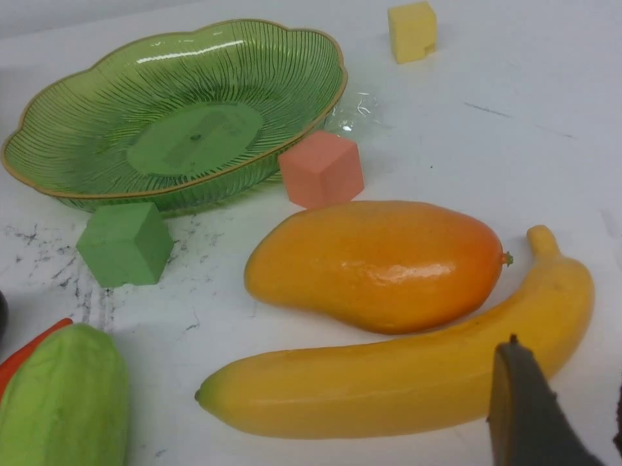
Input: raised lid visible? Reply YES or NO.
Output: NO
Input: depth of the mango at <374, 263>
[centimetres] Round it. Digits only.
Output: 26
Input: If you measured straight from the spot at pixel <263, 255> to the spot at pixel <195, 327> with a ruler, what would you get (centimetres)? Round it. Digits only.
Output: 6
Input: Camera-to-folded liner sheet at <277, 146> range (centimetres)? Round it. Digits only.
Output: No folded liner sheet in this image
